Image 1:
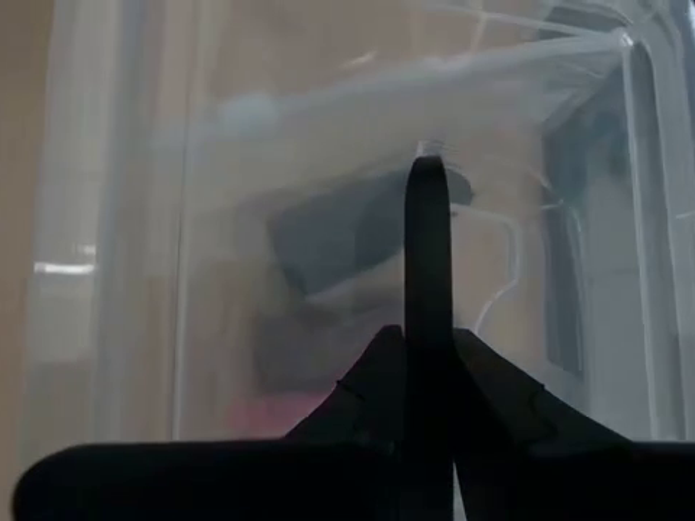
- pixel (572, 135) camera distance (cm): 28.7
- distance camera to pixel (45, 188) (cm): 24.3
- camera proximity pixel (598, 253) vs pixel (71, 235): pixel (71, 235)
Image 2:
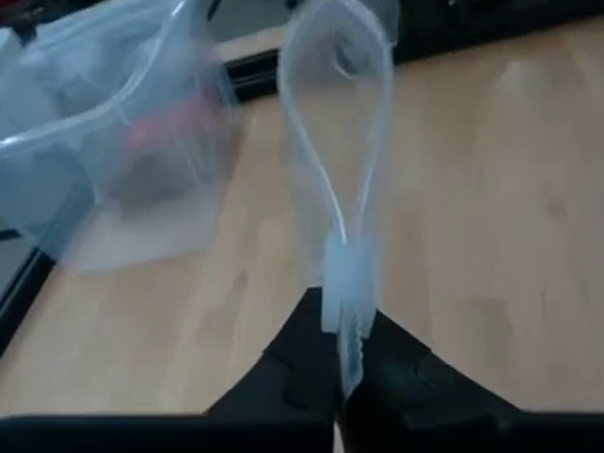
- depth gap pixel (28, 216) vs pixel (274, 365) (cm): 31.3
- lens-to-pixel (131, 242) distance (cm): 42.3
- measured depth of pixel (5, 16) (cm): 351.1
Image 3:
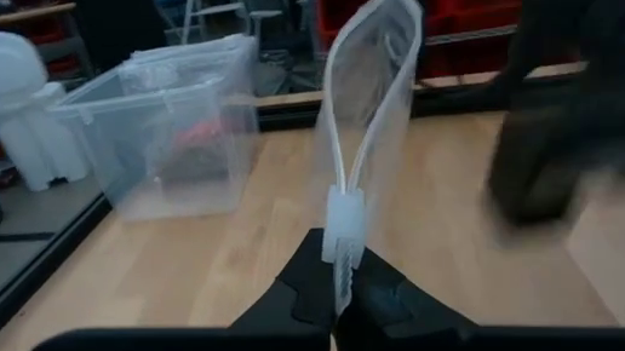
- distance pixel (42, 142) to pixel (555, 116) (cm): 271.6
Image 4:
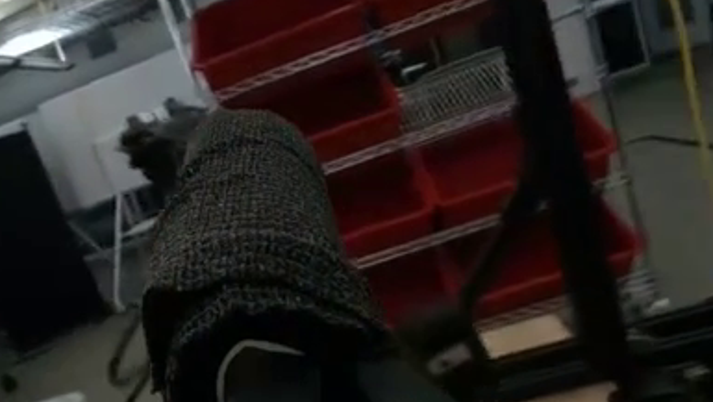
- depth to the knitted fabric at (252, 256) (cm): 10.9
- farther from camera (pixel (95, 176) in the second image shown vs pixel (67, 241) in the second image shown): pixel (67, 241) in the second image shown
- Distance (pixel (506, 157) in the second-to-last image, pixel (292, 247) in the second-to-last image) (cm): 26.8
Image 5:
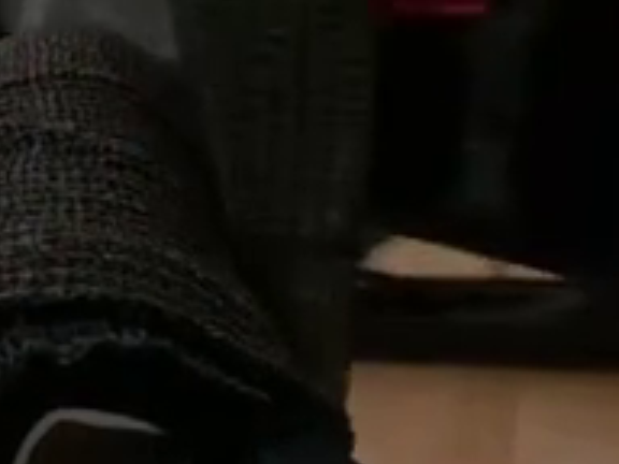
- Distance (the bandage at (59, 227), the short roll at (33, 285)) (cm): 1.0
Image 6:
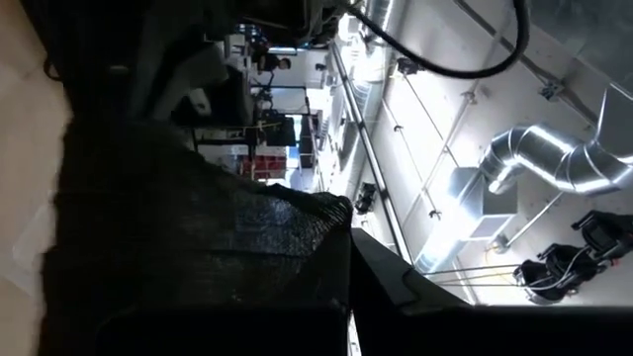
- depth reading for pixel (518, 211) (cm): 266.8
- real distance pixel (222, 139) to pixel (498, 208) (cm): 371.9
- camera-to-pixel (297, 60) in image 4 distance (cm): 191.0
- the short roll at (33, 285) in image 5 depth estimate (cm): 10.2
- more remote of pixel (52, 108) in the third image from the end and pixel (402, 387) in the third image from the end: pixel (52, 108) in the third image from the end
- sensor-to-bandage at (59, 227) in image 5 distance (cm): 11.0
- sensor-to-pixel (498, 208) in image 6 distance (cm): 242.8
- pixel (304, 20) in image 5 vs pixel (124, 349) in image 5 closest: pixel (124, 349) in image 5
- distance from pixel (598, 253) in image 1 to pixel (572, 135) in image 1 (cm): 7.7
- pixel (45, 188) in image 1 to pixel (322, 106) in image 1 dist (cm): 14.7
